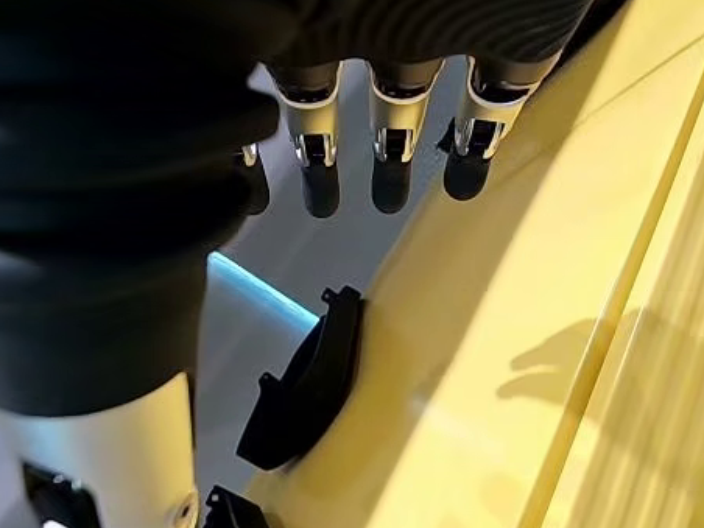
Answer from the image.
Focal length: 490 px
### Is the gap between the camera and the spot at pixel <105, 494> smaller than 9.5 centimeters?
yes

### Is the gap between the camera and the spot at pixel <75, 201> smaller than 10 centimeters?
yes

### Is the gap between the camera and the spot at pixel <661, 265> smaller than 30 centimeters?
yes

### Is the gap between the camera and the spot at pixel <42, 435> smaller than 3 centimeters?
no

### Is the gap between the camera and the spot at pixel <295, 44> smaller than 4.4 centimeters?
no

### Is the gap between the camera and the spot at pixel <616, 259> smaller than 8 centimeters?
no

